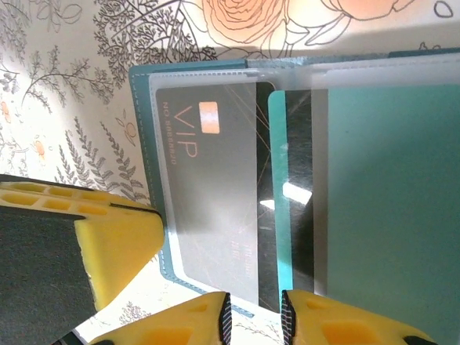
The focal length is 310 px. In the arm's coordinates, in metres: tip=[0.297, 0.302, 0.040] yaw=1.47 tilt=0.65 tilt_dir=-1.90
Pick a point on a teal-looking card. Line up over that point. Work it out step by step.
Teal-looking card: pixel (400, 197)
Spot straight below the gripper: (291, 273)
Offset right in the image ≈ 0.032 m
Offset up in the image ≈ 0.034 m
Image right, in the arm's axes = (cos(yaw), sin(yaw)) = (cos(1.47), sin(1.47)) = (0.101, 0.995)
Image up, in the arm's axes = (-sin(yaw), cos(yaw)) = (-0.995, 0.101)
Move = offset right × image right + offset up × image up = 0.032 × (0.101, 0.995) + 0.034 × (-0.995, 0.101) = (-0.031, 0.035) m
New position = tip + move = (0.297, 0.302) + (-0.031, 0.035) = (0.266, 0.337) m
Distance to move = √((-0.031)² + 0.035²) = 0.047 m
Lined up before moving (within 0.02 m)? 0.047 ≥ 0.02, so no
